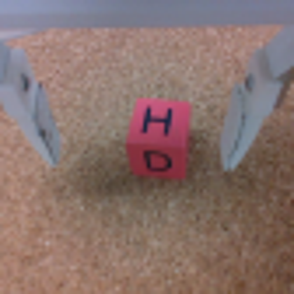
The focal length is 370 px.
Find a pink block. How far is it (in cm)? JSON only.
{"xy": [176, 138], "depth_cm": 20.5}
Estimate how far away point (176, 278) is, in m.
0.197
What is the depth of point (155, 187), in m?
0.233
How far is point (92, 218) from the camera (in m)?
0.223
